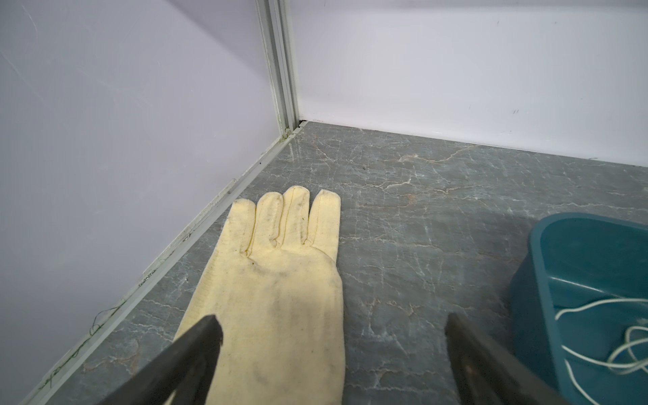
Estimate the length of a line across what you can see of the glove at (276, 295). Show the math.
Actual span ~ 13.4 cm
Edge pixels: (193, 296), (342, 295)
Span in the image = sqrt((342 - 193)**2 + (296 - 295)**2) = 149 px
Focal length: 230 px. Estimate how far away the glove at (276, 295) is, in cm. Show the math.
Distance from the camera = focal length * actual span / span in the image = 230 * 13.4 / 149 = 20.7 cm
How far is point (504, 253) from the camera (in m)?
0.223
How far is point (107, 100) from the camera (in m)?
0.217
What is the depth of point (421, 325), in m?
0.184
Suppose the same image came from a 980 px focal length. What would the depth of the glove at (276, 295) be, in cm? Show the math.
Distance from the camera = focal length * actual span / span in the image = 980 * 13.4 / 149 = 88.1 cm
